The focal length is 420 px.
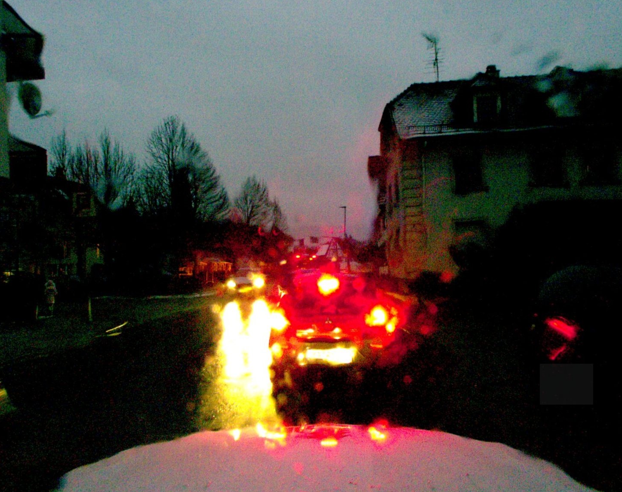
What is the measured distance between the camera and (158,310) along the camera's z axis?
635 inches

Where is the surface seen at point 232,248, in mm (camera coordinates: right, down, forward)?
(-7027, 233, 37651)

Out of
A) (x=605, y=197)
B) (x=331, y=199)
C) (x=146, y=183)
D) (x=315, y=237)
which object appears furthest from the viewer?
(x=315, y=237)

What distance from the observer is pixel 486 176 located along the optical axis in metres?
17.0

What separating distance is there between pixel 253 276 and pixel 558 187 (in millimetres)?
14760

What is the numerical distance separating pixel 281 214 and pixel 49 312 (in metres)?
38.2

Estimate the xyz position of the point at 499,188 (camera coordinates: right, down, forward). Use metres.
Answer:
(7.59, -2.26, 16.98)

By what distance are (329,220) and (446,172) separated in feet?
43.8

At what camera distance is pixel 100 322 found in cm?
1281

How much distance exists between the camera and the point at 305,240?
71.3 m

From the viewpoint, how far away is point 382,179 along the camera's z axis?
24.7 meters

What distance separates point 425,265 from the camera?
1700 cm

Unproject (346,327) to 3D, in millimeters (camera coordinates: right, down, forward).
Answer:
(453, 1031, 5260)

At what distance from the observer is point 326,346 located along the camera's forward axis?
514 cm

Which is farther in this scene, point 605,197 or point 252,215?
point 252,215

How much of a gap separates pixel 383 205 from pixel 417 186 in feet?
27.3

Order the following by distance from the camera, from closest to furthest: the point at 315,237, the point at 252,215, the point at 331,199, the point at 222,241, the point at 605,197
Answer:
1. the point at 331,199
2. the point at 605,197
3. the point at 222,241
4. the point at 252,215
5. the point at 315,237

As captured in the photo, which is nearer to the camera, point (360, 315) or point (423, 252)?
point (360, 315)

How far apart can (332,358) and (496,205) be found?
14.2 m

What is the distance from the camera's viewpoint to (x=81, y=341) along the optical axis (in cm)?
955

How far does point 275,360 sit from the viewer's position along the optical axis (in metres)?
5.15

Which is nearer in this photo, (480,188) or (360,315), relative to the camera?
(360,315)

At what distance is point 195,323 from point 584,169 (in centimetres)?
1585
